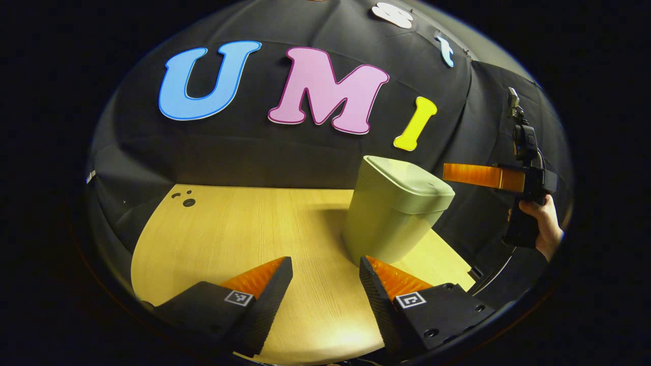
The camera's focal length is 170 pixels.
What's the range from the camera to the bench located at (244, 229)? By my estimate, the bench located at (244, 229) is 416 millimeters from the camera.
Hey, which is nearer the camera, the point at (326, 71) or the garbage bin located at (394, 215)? Out of the point at (326, 71) and the garbage bin located at (394, 215), closest to the camera is the garbage bin located at (394, 215).
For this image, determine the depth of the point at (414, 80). The point at (414, 80) sits 420 millimeters from the camera.
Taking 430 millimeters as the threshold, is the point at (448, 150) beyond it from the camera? yes
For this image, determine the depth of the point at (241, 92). From the lens, the point at (241, 92) is about 326 millimeters away.
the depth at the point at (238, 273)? The point at (238, 273) sits 282 millimeters from the camera.
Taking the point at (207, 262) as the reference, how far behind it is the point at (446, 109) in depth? Measured from the camera, the point at (446, 109) sits behind the point at (207, 262) by 269 millimeters.
